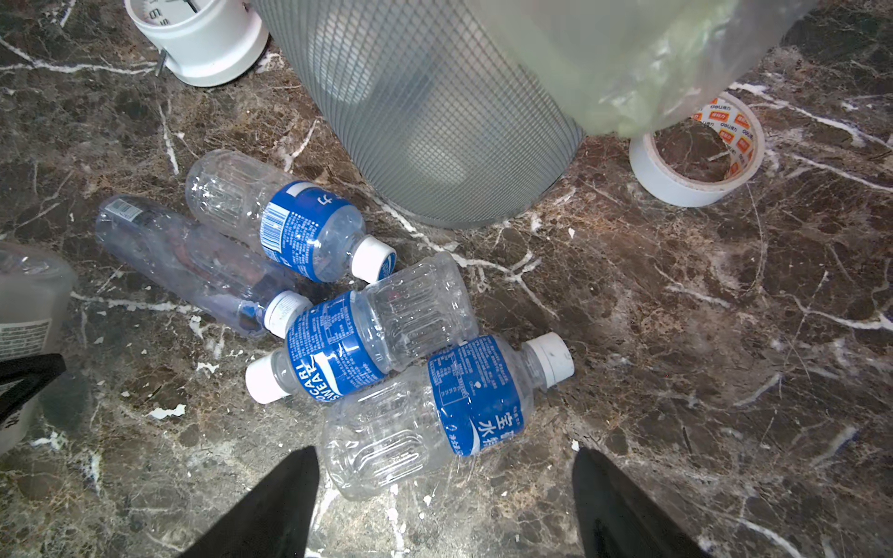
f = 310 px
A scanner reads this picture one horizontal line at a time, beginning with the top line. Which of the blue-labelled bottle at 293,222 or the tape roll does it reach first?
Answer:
the tape roll
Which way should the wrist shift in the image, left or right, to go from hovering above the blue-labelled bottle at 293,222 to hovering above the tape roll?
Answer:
right
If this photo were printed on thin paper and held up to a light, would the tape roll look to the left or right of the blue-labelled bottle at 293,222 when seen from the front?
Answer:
right
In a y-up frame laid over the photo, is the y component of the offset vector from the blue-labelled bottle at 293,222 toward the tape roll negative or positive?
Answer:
positive
